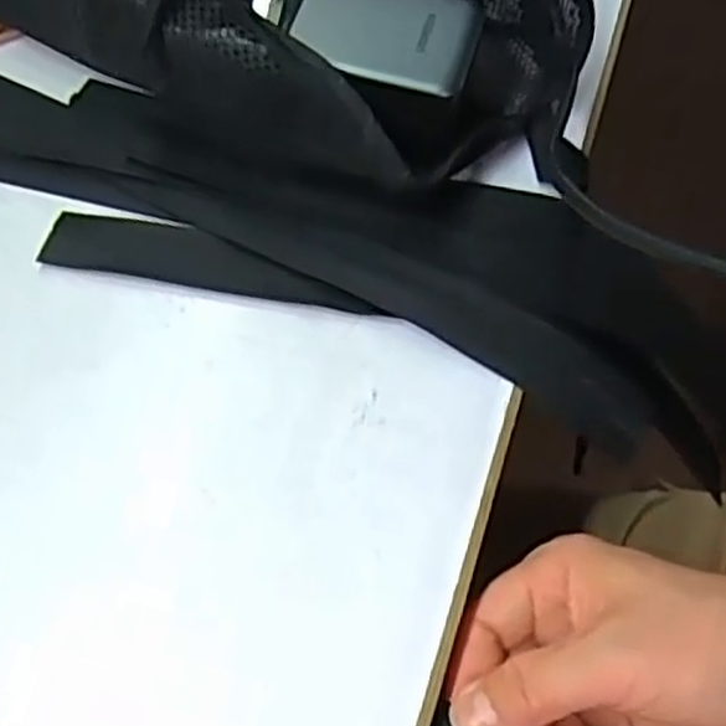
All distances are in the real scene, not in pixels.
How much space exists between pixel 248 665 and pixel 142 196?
0.654 ft

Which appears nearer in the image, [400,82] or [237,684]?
[237,684]

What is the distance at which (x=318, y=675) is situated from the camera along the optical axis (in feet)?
0.967

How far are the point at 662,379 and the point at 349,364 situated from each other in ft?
0.421

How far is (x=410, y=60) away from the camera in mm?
358

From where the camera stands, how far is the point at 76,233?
0.368 metres

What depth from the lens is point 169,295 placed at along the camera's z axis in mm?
354

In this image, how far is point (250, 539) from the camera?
12.43 inches

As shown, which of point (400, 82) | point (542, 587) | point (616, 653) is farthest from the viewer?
point (400, 82)

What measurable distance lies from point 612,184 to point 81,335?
1.886 meters

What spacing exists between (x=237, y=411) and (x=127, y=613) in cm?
8.4

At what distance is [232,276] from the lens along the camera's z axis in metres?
0.358

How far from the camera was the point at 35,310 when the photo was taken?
349 mm

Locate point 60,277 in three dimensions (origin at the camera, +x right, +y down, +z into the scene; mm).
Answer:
(-125, -35, 355)

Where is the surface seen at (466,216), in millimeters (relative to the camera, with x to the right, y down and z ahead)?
(42, -60, 369)

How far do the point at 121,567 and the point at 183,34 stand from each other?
213mm

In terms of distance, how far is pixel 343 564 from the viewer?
1.037 feet

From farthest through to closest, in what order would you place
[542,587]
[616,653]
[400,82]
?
[400,82] > [542,587] > [616,653]

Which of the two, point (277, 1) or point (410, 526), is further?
point (277, 1)

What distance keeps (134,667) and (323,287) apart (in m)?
0.159

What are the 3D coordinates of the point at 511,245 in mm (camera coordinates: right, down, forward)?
(59, -47, 363)

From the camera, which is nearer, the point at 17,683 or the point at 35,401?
the point at 17,683

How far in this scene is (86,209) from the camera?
0.374m
